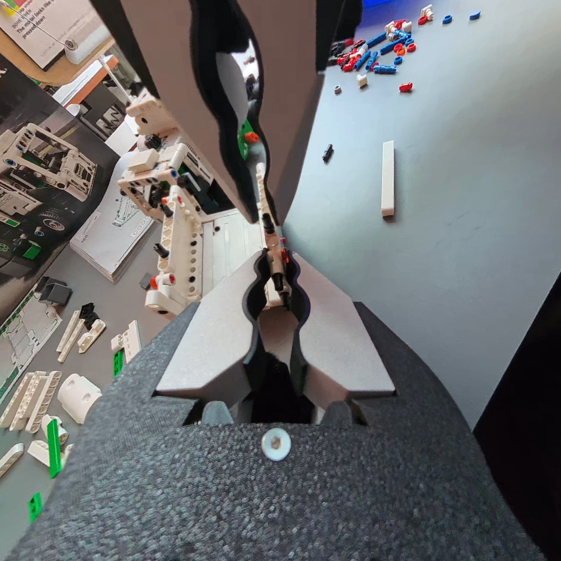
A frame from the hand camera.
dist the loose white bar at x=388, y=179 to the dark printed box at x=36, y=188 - 46.3 centimeters.
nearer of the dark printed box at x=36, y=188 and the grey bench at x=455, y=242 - The grey bench.
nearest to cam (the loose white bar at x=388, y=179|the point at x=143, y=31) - The point at x=143, y=31.
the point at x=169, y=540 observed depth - 3.8 centimeters.
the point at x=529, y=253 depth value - 12.6 centimeters.
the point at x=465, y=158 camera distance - 16.2 centimeters.
